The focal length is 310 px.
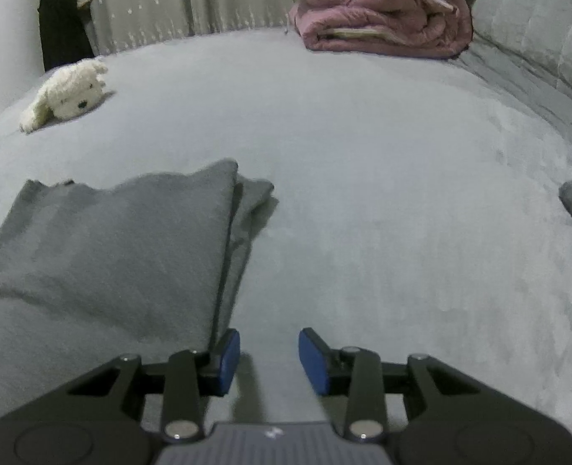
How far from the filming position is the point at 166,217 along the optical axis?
21.7 cm

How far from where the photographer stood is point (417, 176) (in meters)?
0.287

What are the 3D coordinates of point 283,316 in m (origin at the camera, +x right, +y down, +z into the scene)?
(-0.002, 0.050, 0.181)

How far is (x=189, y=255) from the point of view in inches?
7.67

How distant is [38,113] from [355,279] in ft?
2.440

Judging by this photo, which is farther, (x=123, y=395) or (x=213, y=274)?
(x=213, y=274)

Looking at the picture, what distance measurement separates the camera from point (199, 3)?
185.4 centimetres

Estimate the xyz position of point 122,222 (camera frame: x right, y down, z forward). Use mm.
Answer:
(-127, -10, 219)

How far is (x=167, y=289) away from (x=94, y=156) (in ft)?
0.980

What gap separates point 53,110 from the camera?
51.3 centimetres

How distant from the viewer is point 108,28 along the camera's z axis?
6.341 ft

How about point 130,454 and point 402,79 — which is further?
point 402,79

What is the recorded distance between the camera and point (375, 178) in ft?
0.931

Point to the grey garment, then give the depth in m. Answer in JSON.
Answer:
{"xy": [107, 260], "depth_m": 0.193}

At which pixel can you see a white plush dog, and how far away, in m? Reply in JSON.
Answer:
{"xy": [65, 94], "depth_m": 0.489}

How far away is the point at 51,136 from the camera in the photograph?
1.509 ft

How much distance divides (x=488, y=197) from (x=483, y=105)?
31.9 cm

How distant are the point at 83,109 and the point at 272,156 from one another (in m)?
0.508

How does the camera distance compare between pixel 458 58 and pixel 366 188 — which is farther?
pixel 458 58
